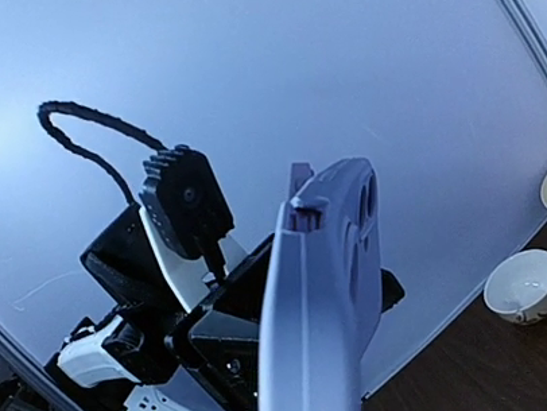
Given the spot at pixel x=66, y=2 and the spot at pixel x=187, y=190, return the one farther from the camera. The spot at pixel x=66, y=2.
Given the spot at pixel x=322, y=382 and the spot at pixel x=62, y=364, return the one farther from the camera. The spot at pixel x=62, y=364.
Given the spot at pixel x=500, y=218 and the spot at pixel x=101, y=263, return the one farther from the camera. The spot at pixel x=500, y=218.
